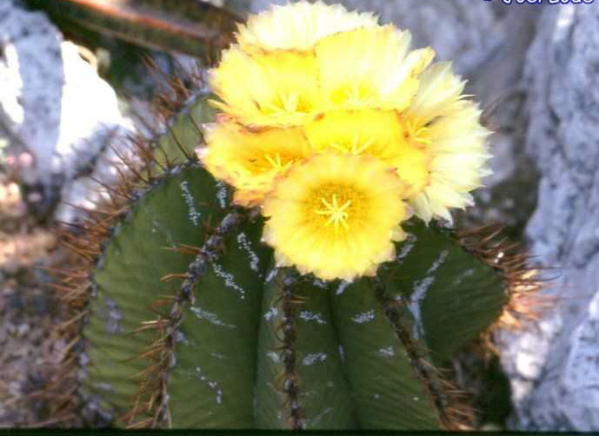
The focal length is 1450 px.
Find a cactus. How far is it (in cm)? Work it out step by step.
Location: (264, 317)
Endpoints: (69, 282), (469, 341)
Span in pixels = √((469 − 69)² + (341 − 282)²) = 404 px
True span ≈ 18.3 cm
Depth = focal length × true span / span in pixels = 1450 × 18.3 / 404 = 65.7 cm
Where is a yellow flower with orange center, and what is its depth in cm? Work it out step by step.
Location: (336, 215)
Endpoints: (264, 233), (402, 201)
Span in pixels = √((402 − 264)² + (233 − 201)²) = 142 px
True span ≈ 5.6 cm
Depth = focal length × true span / span in pixels = 1450 × 5.6 / 142 = 57.2 cm
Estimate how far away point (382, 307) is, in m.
0.620
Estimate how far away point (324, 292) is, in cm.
62.7
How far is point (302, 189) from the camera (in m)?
0.569
